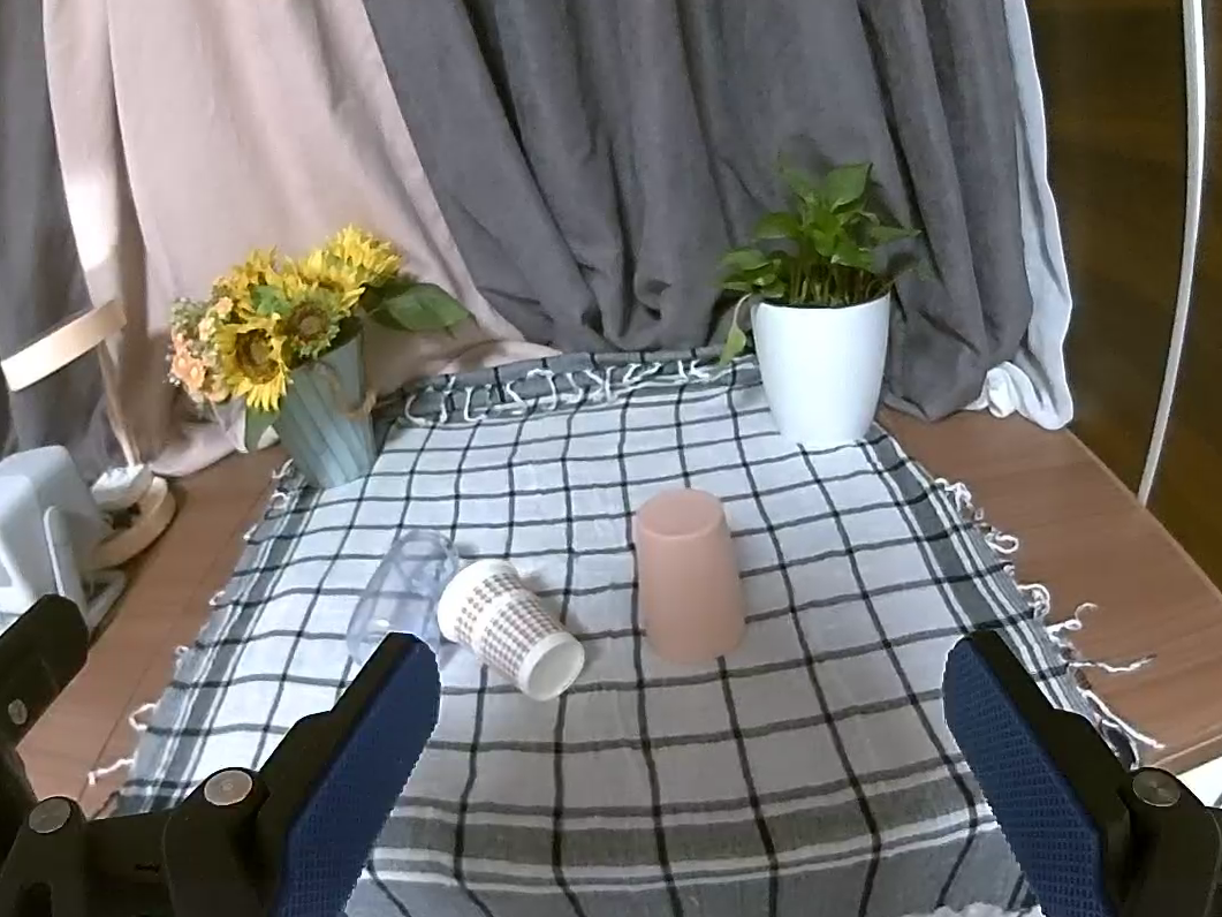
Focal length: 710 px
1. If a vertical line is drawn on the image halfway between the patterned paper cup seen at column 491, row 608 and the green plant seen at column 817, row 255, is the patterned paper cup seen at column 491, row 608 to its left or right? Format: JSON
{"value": "left"}
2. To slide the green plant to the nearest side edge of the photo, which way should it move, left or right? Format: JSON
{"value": "right"}
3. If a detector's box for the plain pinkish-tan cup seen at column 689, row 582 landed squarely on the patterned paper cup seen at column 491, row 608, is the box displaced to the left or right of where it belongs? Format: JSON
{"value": "left"}
